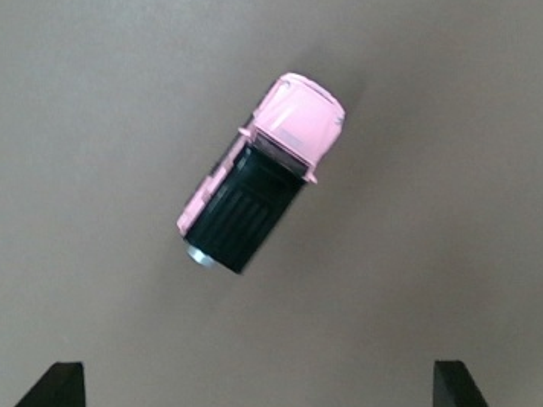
Looking at this frame, how far are the fingertips from the pink jeep toy? Report lengths in centimetres.
Answer: ~19.5 centimetres
